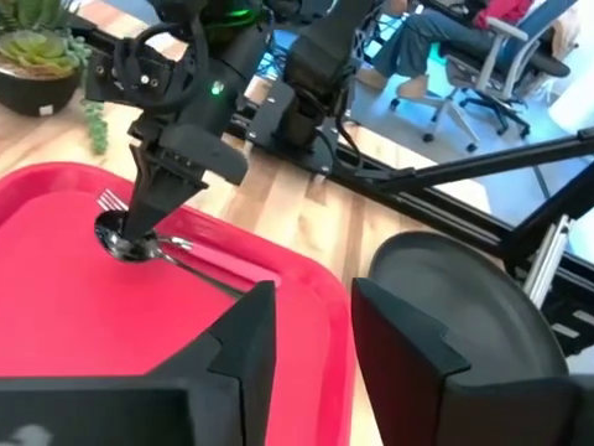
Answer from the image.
Quick one: depth of the bowl at x=124, y=238?
=> The image puts the bowl at x=124, y=238 at a depth of 0.317 meters.
Nearer to camera: the handle at x=225, y=260, or the point at x=563, y=25?
=> Of the handle at x=225, y=260 and the point at x=563, y=25, the lower depth value goes to the handle at x=225, y=260.
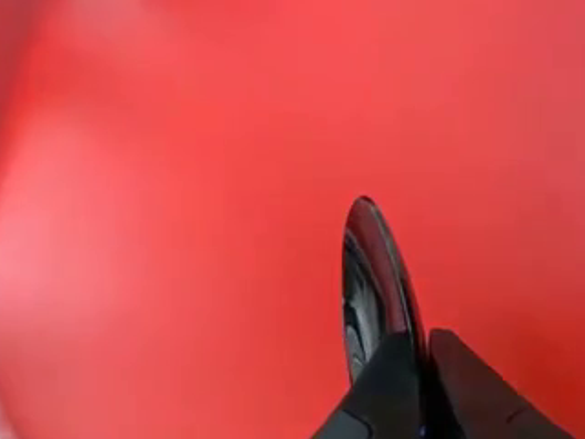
Quick one: depth of the point at x=196, y=57?
=> The image puts the point at x=196, y=57 at a depth of 0.255 meters.
Nearer to camera: the point at x=309, y=176, or the point at x=138, y=216?
=> Of the point at x=309, y=176 and the point at x=138, y=216, the lower depth value goes to the point at x=309, y=176.
